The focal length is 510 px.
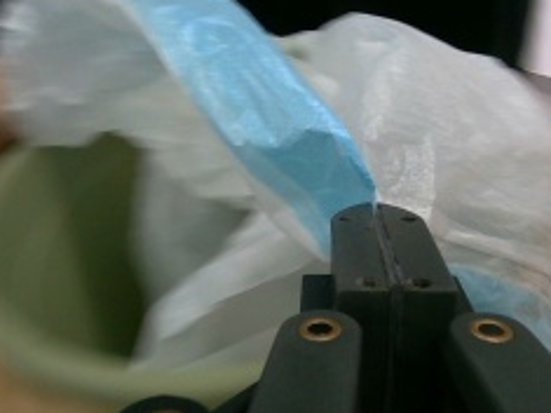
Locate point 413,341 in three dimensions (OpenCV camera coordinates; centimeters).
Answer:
(2.1, 2.1, 7.6)

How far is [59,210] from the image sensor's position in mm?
242

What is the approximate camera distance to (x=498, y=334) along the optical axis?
6.9 centimetres

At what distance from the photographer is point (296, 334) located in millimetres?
69

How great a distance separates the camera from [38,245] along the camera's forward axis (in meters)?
0.227

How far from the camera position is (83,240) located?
0.254 meters

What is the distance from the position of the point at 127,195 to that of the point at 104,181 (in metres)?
0.016

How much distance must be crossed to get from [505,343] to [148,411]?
0.149 feet

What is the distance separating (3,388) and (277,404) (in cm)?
39.6

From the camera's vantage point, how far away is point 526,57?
1.787 meters

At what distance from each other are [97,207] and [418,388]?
8.45 inches

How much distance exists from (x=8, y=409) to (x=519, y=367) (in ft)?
1.290

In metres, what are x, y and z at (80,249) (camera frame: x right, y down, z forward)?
(-0.092, 0.021, 0.253)

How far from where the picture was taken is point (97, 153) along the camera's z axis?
0.833 feet

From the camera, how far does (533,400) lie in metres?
0.054

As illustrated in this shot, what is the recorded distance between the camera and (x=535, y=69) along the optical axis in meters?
1.773

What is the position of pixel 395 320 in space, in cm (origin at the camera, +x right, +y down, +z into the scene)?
(1.9, 1.8, 7.7)

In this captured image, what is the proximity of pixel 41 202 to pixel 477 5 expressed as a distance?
142.7 cm
